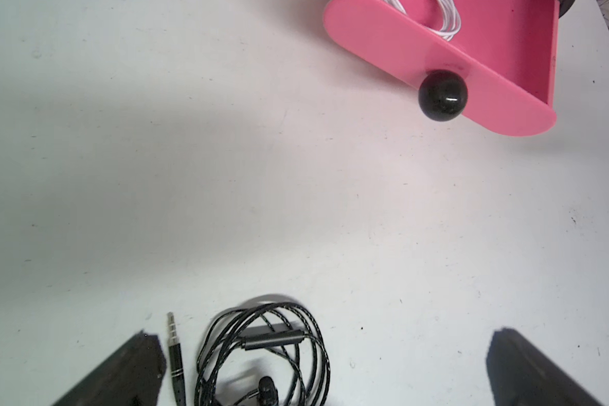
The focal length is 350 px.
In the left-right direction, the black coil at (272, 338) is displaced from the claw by 3.3 centimetres left.
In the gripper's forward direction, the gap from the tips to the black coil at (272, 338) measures 7.3 centimetres.
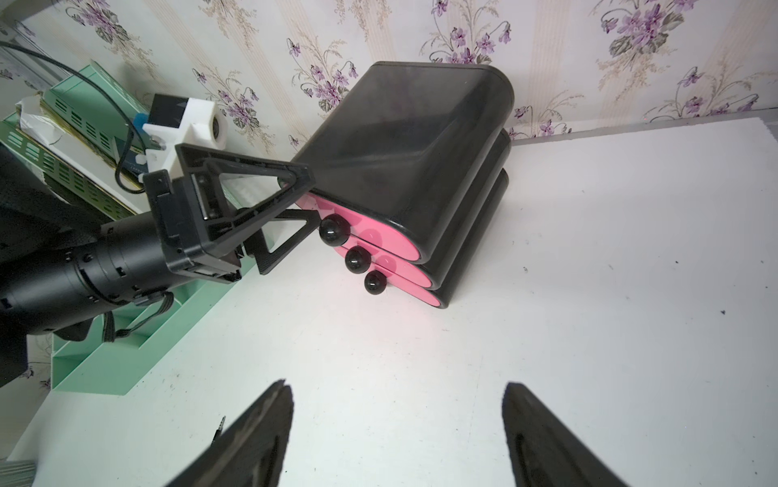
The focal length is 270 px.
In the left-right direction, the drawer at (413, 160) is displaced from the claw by 1.7 centimetres right.
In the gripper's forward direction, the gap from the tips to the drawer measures 18.0 centimetres.
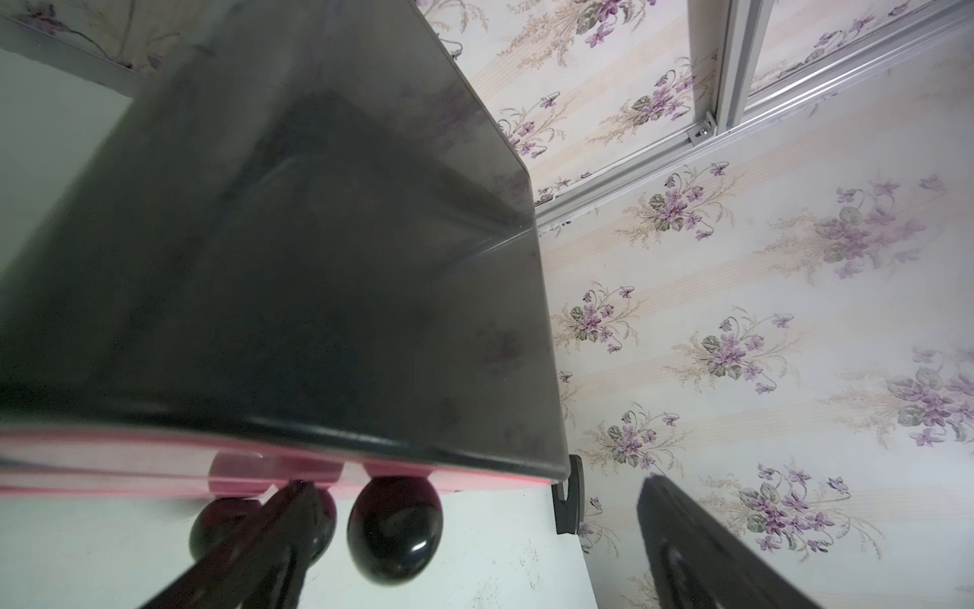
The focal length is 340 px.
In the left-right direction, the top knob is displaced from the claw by 2.6 centimetres left.
